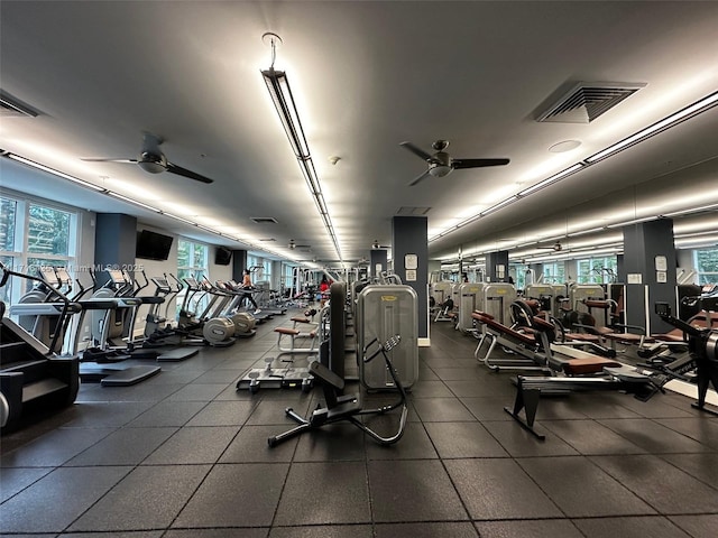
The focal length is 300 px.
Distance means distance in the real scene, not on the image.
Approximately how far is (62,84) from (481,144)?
3.79m

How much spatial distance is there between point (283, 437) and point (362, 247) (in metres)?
10.7

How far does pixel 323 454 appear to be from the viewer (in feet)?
7.52

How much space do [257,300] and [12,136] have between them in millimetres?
10171

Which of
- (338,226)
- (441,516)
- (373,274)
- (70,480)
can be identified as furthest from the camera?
(373,274)

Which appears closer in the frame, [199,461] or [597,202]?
[199,461]

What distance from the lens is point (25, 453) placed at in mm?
2297

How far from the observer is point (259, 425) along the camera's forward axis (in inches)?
109

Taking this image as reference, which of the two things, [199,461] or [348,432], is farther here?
[348,432]

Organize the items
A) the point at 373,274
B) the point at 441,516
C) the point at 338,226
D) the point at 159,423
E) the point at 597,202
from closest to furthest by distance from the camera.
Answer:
the point at 441,516 → the point at 159,423 → the point at 597,202 → the point at 338,226 → the point at 373,274

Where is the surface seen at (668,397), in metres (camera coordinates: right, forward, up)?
(3.63, 3.47, -1.51)

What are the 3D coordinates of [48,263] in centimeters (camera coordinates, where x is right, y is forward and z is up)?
(-585, 558, 10)

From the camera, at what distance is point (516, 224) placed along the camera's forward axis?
771 cm

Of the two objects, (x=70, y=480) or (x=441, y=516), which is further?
(x=70, y=480)

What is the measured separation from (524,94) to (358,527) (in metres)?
3.24

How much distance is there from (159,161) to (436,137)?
3015mm

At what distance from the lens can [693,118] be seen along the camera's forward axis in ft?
8.70

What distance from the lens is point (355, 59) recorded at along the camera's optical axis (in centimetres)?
206

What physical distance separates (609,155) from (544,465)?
11.1ft

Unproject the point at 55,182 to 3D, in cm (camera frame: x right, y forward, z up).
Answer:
(-450, 438, 129)

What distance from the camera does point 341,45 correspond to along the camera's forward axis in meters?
1.94

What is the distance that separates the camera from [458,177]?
433 cm

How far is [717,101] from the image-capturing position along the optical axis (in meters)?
2.38
